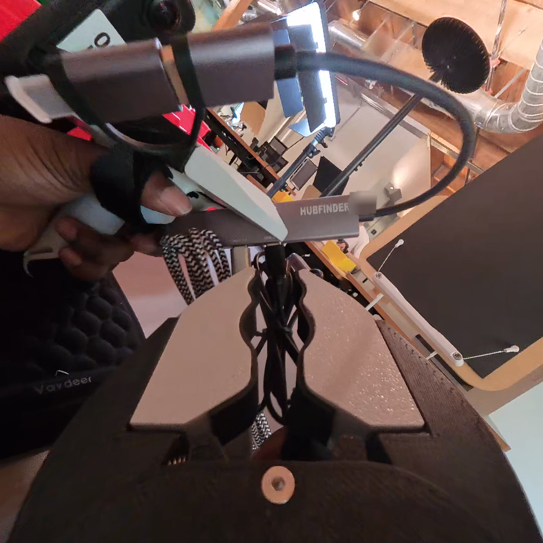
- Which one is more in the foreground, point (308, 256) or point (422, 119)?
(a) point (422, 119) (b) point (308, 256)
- b
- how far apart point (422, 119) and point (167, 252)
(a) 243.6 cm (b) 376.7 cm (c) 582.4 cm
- c
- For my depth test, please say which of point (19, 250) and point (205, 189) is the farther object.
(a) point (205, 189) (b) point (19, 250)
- b
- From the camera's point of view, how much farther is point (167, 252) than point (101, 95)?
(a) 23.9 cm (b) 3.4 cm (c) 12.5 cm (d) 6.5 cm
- b
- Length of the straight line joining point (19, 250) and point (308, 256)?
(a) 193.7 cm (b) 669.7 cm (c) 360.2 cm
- a
